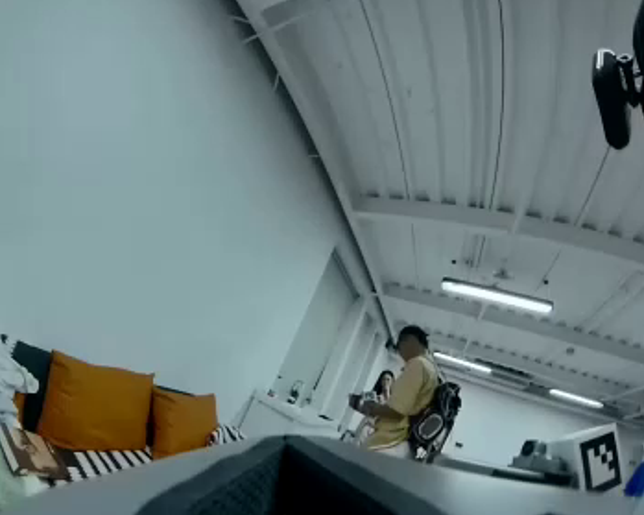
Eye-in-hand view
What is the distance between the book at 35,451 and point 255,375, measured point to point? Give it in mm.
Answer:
approximately 1513 millimeters
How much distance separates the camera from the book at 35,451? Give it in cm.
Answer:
approximately 43.2 centimeters
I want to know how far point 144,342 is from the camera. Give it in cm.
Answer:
approximately 108.4 centimeters
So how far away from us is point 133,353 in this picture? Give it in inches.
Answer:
approximately 40.7 inches
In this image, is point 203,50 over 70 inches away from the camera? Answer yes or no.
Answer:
no
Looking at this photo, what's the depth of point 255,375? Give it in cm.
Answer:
approximately 186.8 centimeters
